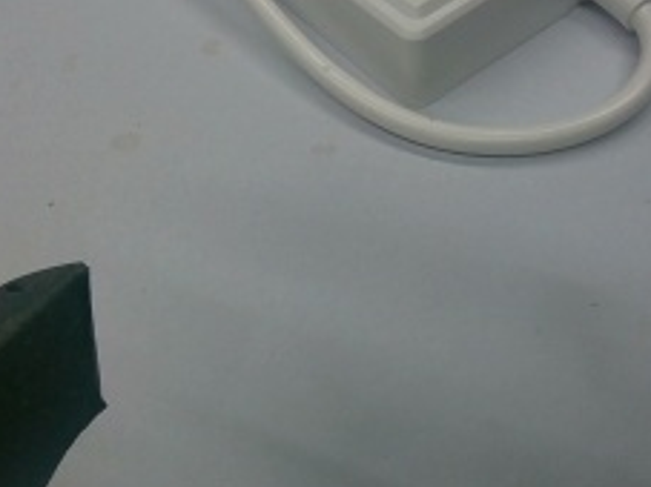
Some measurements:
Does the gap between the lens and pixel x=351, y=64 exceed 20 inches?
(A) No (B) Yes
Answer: A
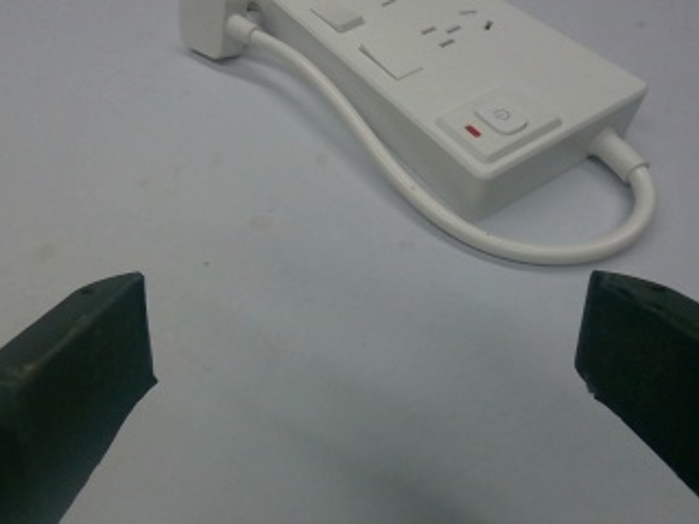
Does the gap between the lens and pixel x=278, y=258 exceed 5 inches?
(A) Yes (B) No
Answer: A
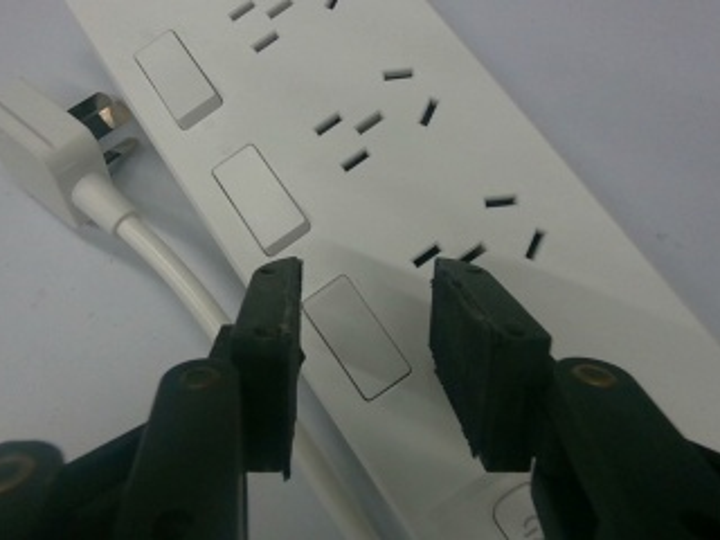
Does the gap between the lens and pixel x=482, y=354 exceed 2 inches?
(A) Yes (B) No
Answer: A
